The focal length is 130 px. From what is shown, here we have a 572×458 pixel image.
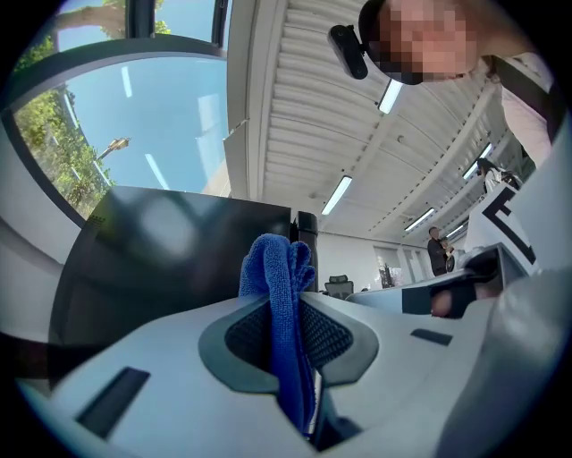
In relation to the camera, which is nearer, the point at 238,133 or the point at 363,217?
the point at 238,133

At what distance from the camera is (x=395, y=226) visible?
408.5cm

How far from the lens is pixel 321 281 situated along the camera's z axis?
11.286 feet

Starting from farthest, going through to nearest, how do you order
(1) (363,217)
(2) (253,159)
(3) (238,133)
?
(1) (363,217) → (2) (253,159) → (3) (238,133)

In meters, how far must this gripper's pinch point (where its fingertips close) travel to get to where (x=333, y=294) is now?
2.564

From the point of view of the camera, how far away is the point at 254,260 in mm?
97

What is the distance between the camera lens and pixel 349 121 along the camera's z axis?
1825 mm

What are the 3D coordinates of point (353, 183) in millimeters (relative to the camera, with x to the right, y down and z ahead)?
(1610, -1018, 2907)

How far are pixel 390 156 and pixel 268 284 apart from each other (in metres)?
3.402

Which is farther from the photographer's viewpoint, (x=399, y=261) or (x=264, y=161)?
(x=399, y=261)

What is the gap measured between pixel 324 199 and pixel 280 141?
1.807m

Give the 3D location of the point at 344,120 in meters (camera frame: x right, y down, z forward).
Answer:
(1.006, -1.804, 1.830)

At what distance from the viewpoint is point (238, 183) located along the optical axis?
2146mm

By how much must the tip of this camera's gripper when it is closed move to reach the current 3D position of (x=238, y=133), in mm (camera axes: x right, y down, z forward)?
(-638, -1318, 1461)

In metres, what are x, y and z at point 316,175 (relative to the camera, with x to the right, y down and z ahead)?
(0.708, -1.139, 2.855)

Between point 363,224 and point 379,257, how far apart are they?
4.821 feet

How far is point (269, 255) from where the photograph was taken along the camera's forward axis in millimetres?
93

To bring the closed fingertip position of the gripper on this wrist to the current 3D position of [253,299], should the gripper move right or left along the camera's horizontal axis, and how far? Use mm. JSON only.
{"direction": "left", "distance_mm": 28}

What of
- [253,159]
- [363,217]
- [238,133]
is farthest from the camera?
[363,217]

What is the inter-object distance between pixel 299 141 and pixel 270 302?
2.725 m

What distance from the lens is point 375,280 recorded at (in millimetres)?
3785

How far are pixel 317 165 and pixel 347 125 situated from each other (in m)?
0.951

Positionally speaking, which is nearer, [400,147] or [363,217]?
[400,147]

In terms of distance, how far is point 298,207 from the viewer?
372.4cm

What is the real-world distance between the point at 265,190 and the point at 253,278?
3395mm

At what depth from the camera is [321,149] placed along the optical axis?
2344mm

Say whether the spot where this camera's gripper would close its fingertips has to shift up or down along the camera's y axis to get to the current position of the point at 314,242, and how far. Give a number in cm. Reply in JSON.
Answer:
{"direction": "up", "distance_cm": 3.4}
